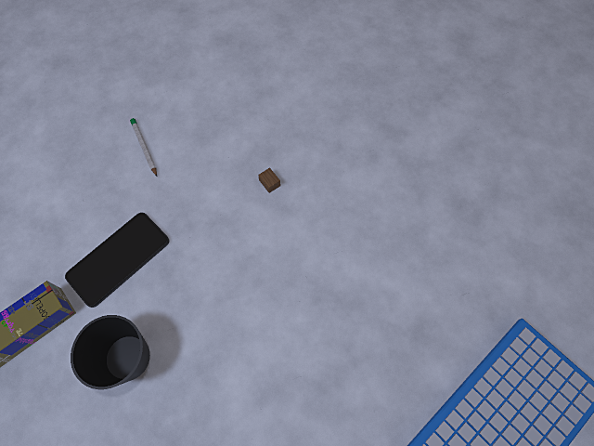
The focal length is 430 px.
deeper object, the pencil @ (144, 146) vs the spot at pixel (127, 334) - The pencil @ (144, 146)
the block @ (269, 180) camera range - 67.7 centimeters
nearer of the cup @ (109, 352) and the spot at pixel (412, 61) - The cup @ (109, 352)
